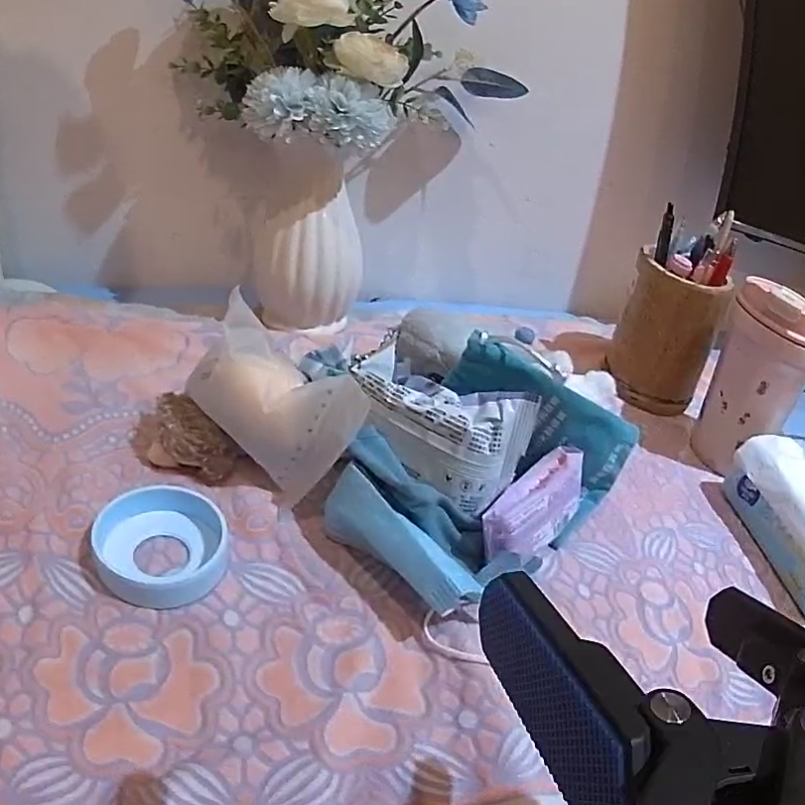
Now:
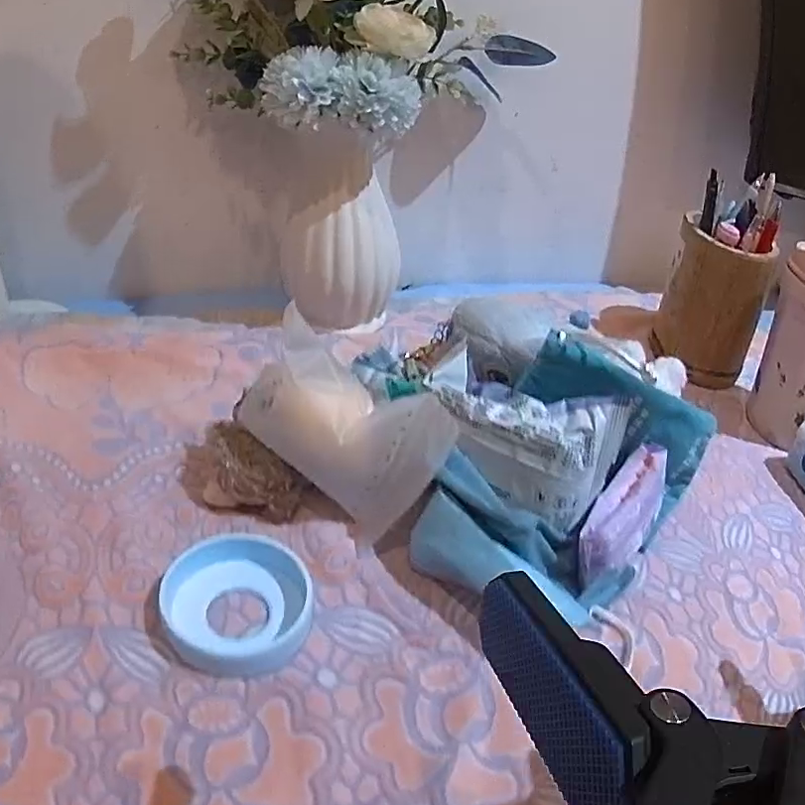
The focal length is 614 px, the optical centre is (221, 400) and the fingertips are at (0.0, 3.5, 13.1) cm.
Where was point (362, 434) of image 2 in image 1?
[286, 406]
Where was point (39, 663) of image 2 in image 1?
out of view
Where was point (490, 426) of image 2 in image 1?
[405, 409]
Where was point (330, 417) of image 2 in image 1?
[258, 388]
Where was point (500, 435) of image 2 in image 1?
[413, 418]
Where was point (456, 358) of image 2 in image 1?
[385, 351]
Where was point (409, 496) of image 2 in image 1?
[324, 466]
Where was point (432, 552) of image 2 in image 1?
[342, 519]
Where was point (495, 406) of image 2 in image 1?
[413, 393]
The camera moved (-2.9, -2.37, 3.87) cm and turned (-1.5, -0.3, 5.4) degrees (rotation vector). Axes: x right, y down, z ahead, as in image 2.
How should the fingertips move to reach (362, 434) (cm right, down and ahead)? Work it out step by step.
Match in image 1: (286, 406)
Lens distortion: small
Without the rotation = (286, 406) rotated by (1.5, 0.3, -5.4) degrees = (289, 384)
Shift in x = 289 - 362 = -73 px
Pixels from centre = 289 - 221 = 68 px
Depth = (focal length * move right - pixels from centre * move ahead) / shift = (614 * (-2.9) - 68 * 3.87) / (-73) = (-1780.6 - 263.16) / (-73) = -2043.76 / (-73) = 28.0 cm
Right of the camera = (x - centre x) * depth / focal length = (362 - 221) * 28.0 / 614 = 6.4 cm
Down from the camera = (y - centre y) * depth / focal length = (434 - 400) * 28.0 / 614 = 1.6 cm
Offset = (right, down, depth) - fingertips = (6.4, 1.6, 28.0) - (0.0, 3.5, 13.1) = (6.4, -1.9, 14.9) cm
Between the fingers? no
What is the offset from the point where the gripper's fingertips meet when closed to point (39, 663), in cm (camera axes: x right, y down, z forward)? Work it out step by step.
Match in image 1: out of view, so can't triangulate
Estimated depth ~ 24.3 cm
Right of the camera ~ -8.0 cm
Down from the camera ~ 11.5 cm
Offset = (right, down, depth) - fingertips = (-8.0, 11.5, 24.3) - (0.0, 3.5, 13.1) = (-8.0, 8.0, 11.2) cm
Between the fingers? no
